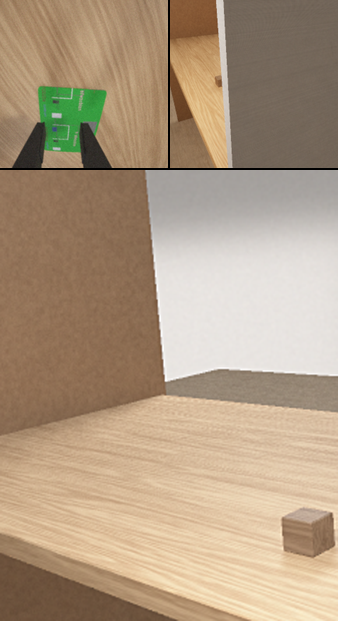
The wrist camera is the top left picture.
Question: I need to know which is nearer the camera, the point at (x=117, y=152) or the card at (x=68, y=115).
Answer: the card at (x=68, y=115)

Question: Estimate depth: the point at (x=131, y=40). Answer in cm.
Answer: 8.9cm

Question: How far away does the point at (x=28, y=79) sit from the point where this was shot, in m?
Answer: 0.097m

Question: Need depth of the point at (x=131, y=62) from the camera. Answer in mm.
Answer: 97mm

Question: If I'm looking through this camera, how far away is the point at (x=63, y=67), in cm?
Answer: 9.5cm

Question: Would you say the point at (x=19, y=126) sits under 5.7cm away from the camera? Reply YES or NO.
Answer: NO

